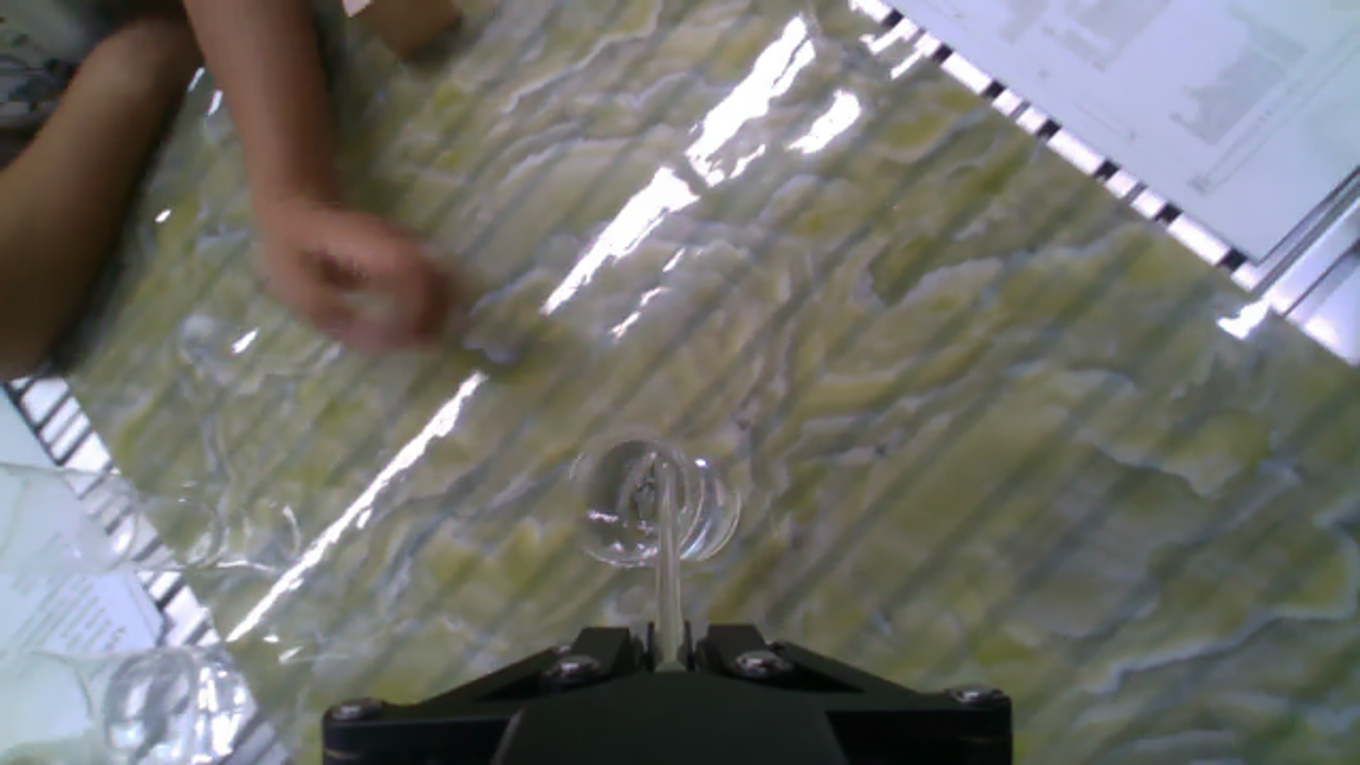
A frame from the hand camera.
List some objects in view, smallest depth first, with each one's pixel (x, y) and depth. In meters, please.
white paper sheet: [1244, 115], 0.505 m
clear glass beaker: [158, 706], 0.651 m
clear glass beaker: [52, 521], 0.666 m

